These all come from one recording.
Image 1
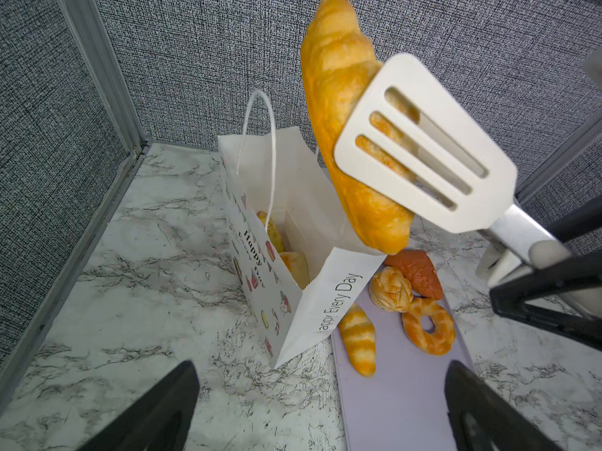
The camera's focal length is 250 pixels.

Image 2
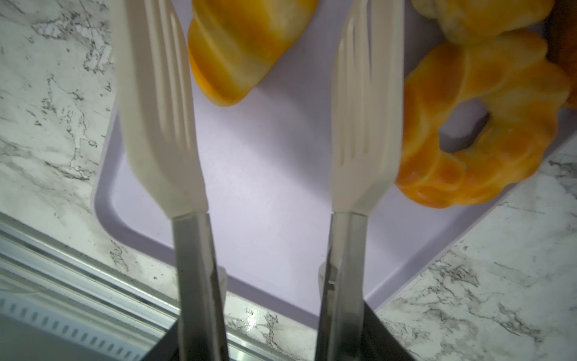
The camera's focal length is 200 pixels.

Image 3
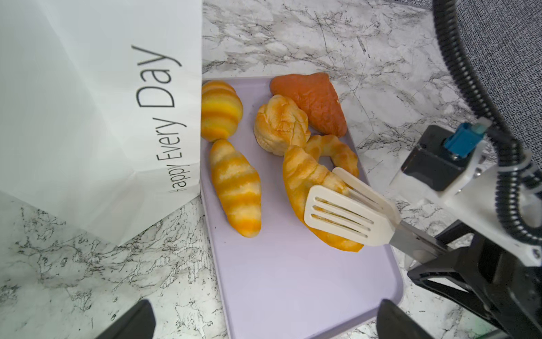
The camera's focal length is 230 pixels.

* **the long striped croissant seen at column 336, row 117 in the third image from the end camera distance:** 0.125 m
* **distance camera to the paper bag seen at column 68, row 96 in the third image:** 0.100 m
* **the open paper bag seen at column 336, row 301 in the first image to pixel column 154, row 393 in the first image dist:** 0.272 m
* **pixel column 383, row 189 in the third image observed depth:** 0.408 m
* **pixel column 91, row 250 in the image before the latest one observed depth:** 0.193 m
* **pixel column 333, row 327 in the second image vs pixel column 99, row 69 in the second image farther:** Pixel column 99, row 69 in the second image
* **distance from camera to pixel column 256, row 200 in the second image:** 0.167 m
